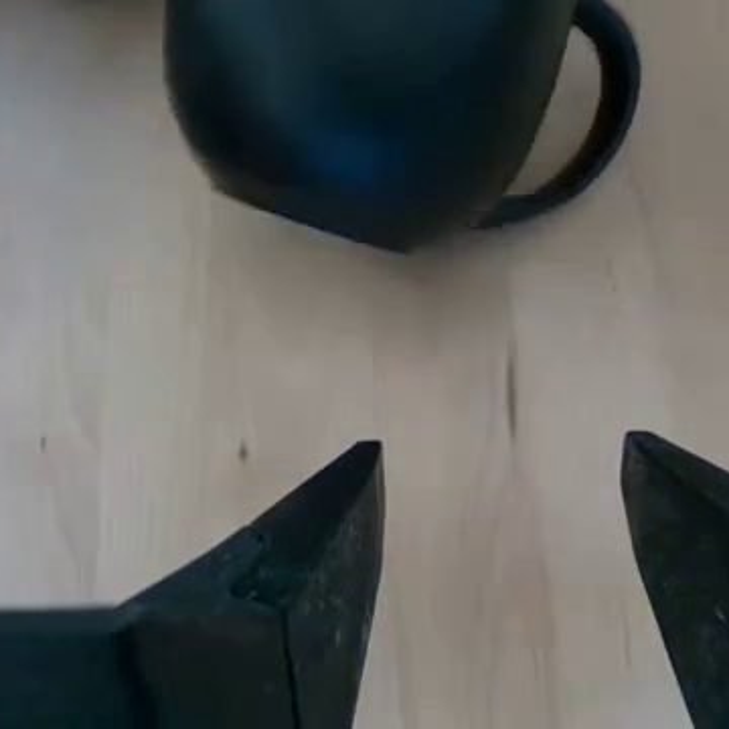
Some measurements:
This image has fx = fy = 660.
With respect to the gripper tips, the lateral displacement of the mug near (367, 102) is 1 in left.
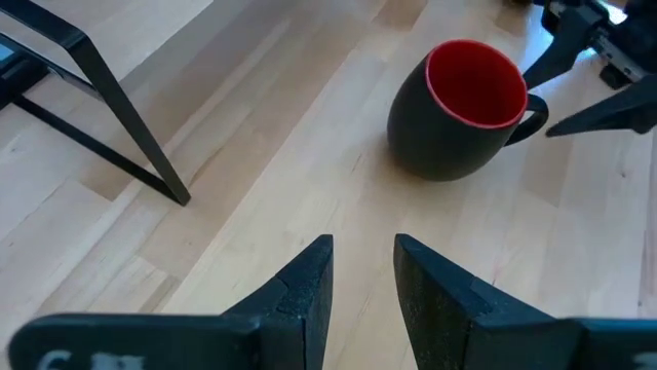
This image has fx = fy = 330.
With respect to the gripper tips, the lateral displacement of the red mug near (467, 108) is 5 in right.
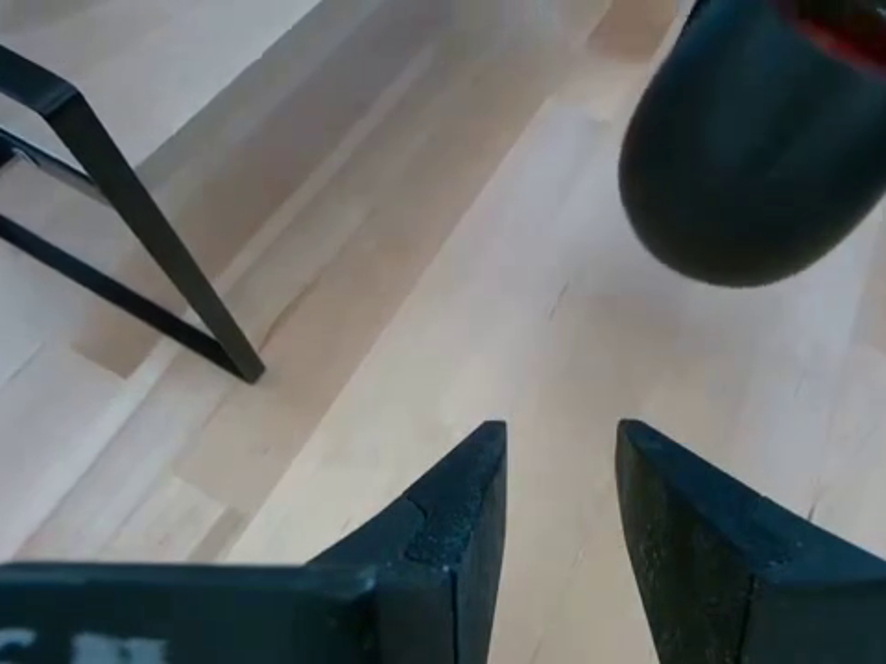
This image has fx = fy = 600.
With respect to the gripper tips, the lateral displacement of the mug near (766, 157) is 3 in right.
